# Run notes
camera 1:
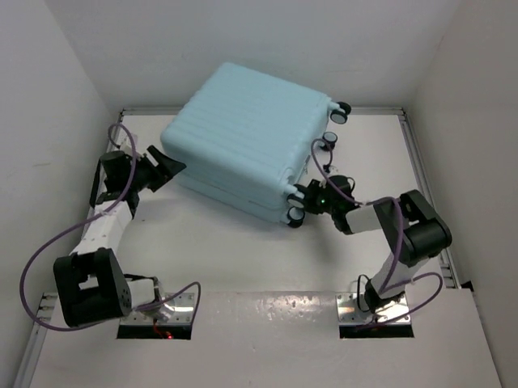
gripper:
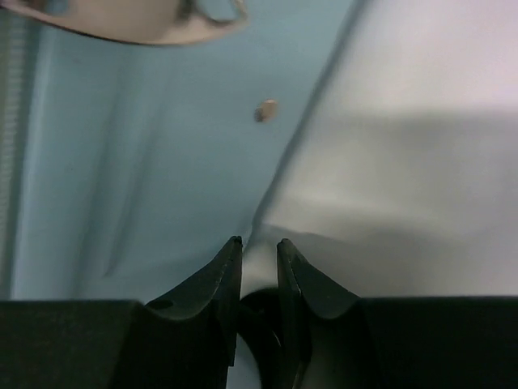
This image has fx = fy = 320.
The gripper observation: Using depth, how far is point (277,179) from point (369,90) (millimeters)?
59
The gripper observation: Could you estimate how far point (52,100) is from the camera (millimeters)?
121
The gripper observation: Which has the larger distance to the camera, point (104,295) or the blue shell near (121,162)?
point (104,295)
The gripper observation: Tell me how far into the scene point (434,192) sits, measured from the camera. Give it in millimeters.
125
